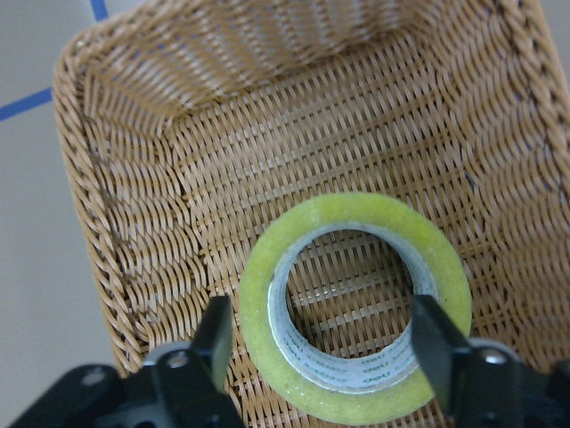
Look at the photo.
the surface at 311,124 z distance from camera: 29 centimetres.
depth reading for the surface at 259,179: 29 centimetres.
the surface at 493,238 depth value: 26 centimetres.
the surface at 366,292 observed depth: 28 centimetres.
